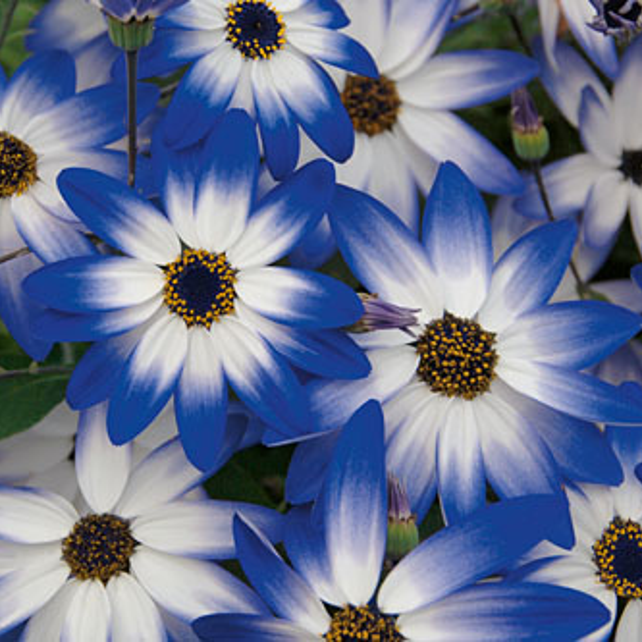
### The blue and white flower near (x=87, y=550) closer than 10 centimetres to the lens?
No

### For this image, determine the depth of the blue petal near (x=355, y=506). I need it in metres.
0.257 metres

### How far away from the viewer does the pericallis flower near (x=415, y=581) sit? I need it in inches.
10.2 inches

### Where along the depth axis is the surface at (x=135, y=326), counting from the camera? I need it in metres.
0.265 metres

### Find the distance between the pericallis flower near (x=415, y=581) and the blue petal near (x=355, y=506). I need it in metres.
0.014 metres

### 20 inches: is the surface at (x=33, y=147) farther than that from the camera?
No

